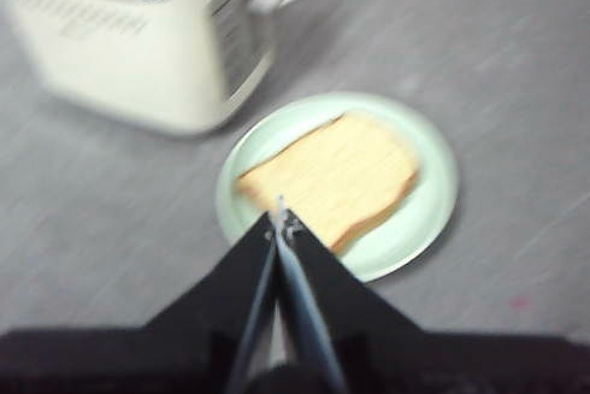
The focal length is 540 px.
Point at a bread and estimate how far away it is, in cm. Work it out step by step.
Position in the image: (332, 176)
Endpoints: (299, 136), (371, 229)
Size in pixels = sqrt((371 - 299)^2 + (229 - 136)^2) = 118 px
Real size: about 11.1 cm
Distance from the camera = focal length * real size / size in pixels = 540 * 11.1 / 118 = 50.8 cm
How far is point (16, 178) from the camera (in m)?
0.532
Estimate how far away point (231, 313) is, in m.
0.084
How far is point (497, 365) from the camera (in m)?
0.055
